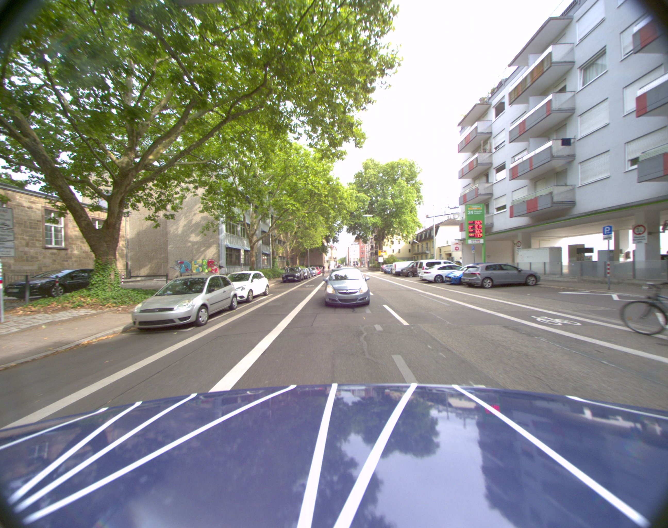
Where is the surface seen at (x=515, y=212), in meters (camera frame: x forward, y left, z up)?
(17.17, -13.18, 3.96)

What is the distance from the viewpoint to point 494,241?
2703 centimetres

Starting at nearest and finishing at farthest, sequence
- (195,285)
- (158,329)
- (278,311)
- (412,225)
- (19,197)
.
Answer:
(158,329)
(195,285)
(278,311)
(19,197)
(412,225)

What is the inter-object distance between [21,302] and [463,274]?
73.1ft

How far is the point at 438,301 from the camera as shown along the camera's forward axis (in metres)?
9.98

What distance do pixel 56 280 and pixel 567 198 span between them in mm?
28673

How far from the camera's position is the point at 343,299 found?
343 inches

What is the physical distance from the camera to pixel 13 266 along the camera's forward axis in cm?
1703

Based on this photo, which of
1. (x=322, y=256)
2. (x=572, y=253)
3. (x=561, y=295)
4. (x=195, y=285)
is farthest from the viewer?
(x=322, y=256)

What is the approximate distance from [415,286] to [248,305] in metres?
11.8

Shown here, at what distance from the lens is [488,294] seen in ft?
39.0

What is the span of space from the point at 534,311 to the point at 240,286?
1136cm

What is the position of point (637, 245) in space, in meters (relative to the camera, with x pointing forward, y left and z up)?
(12.01, -15.49, 1.06)

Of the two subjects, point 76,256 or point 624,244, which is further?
point 76,256

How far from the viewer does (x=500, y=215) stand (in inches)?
821

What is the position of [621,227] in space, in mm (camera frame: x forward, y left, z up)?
(17449, -21289, 2916)

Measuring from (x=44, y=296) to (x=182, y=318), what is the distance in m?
10.8

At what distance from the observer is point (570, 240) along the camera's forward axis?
89.4 ft

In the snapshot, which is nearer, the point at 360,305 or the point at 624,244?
the point at 360,305

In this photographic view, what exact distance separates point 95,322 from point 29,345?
1.98 meters

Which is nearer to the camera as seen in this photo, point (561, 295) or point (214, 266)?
point (561, 295)

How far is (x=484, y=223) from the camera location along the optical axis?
1946 cm

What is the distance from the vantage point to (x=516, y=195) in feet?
62.6
